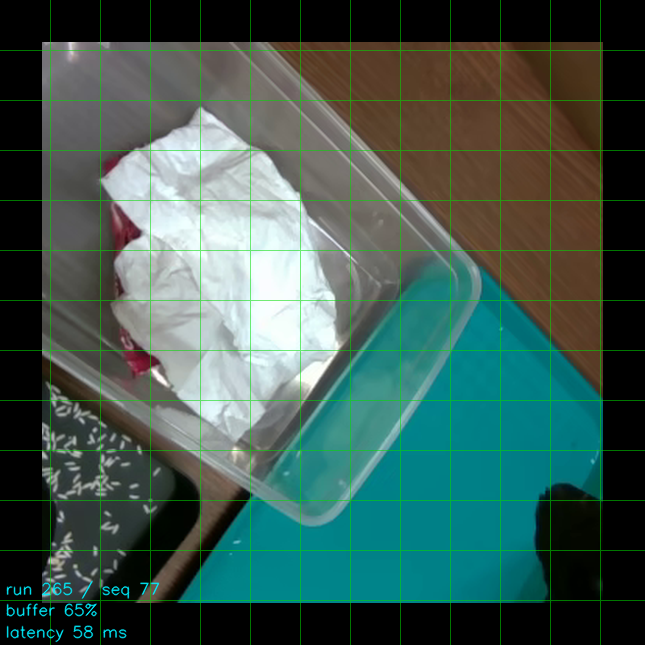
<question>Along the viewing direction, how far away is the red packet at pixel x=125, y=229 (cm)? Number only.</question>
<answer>29.1</answer>
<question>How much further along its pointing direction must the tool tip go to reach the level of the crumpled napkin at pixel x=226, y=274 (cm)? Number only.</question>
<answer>21.4</answer>
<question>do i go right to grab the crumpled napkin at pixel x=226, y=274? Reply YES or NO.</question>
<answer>NO</answer>
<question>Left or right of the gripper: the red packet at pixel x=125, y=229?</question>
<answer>left</answer>
